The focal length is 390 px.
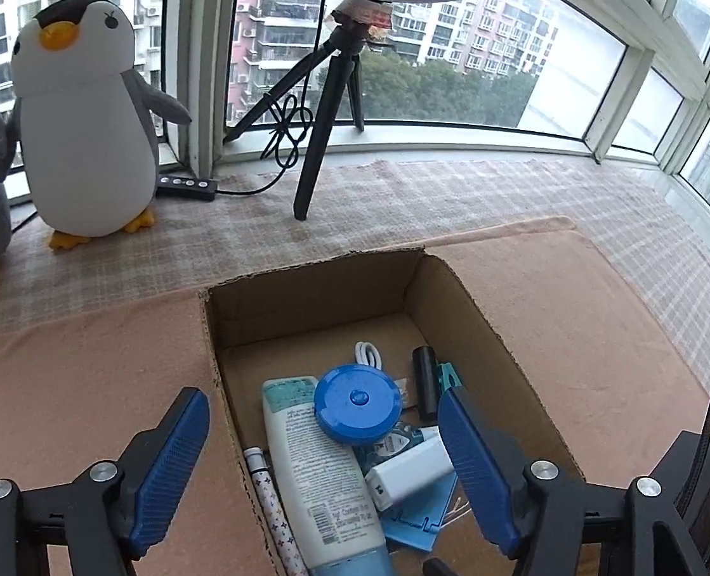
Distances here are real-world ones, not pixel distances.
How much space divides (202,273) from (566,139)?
832 mm

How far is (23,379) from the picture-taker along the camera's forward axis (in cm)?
19.1

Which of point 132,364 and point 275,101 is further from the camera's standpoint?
point 275,101

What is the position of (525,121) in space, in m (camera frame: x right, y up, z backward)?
(0.337, 0.321, -0.660)

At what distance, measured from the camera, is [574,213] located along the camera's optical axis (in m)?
0.541

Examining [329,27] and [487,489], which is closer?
[487,489]

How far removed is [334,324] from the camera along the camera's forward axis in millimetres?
282

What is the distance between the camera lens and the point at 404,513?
0.199 m

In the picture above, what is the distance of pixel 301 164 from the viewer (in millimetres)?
433

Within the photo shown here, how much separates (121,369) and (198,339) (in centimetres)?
5.9

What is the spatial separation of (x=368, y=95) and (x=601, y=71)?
60.3cm

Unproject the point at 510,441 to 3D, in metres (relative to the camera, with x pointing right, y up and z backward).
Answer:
(0.038, -0.037, -0.084)

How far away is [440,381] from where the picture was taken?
260 millimetres

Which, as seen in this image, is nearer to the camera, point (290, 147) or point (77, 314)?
point (77, 314)

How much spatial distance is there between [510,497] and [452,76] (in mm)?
584

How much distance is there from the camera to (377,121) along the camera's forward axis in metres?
0.506

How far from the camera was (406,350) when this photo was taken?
283mm

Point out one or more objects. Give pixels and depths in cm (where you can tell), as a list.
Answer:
- blue tape measure [358,404]: 20.4 cm
- open cardboard box [491,325]
- ring-light tripod [326,122]
- white wall charger [408,477]: 18.9 cm
- patterned pen [272,502]: 17.2 cm
